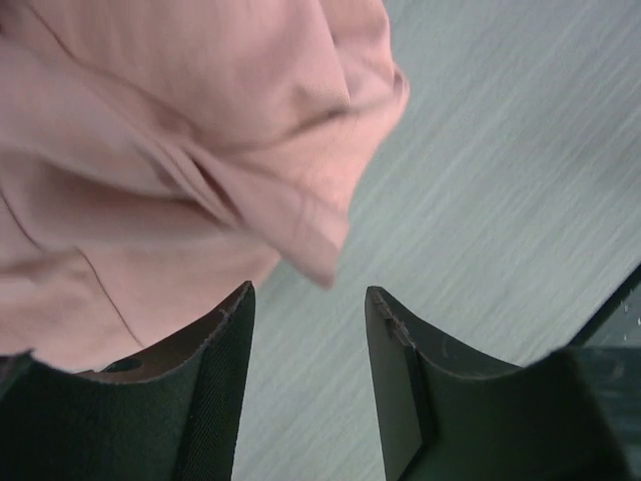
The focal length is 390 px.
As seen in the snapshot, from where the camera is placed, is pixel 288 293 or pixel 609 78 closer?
pixel 288 293

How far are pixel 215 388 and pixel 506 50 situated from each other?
231 millimetres

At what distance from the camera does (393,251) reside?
0.238 metres

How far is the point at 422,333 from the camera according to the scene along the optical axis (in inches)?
3.73

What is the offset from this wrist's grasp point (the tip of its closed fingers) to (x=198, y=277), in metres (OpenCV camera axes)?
(-0.060, -0.001, 0.054)

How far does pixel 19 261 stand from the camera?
17.3 cm

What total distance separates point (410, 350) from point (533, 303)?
0.831 feet

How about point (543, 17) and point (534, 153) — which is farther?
point (534, 153)

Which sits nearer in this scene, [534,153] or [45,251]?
[45,251]

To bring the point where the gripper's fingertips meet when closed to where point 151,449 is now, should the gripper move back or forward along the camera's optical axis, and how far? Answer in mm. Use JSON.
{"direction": "back", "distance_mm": 90}

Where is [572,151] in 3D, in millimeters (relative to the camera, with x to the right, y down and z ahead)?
(167, -60, 258)

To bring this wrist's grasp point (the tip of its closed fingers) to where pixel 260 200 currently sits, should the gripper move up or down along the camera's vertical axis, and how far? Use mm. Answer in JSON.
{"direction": "up", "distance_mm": 36}

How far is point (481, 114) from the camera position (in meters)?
0.227

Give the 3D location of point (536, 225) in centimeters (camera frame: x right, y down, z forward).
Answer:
(14.8, -1.2, 27.0)

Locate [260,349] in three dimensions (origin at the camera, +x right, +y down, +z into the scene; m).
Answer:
(-0.036, 0.063, 0.231)

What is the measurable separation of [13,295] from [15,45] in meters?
0.104

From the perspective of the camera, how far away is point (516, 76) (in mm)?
226

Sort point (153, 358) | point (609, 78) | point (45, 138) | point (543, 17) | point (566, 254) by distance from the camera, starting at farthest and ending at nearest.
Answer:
point (566, 254) → point (609, 78) → point (543, 17) → point (45, 138) → point (153, 358)

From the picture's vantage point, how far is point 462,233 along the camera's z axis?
0.251 metres

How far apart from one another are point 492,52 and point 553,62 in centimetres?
4.5

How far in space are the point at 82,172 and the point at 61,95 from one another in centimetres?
3.0

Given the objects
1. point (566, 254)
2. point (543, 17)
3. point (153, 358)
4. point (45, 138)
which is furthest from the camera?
point (566, 254)

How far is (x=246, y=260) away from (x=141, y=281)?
53 mm

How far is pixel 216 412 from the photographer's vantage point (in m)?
0.089

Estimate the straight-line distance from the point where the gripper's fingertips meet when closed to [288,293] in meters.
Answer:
0.078

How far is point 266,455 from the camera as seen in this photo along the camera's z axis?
0.259m

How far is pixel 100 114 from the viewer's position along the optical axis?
15.4 cm
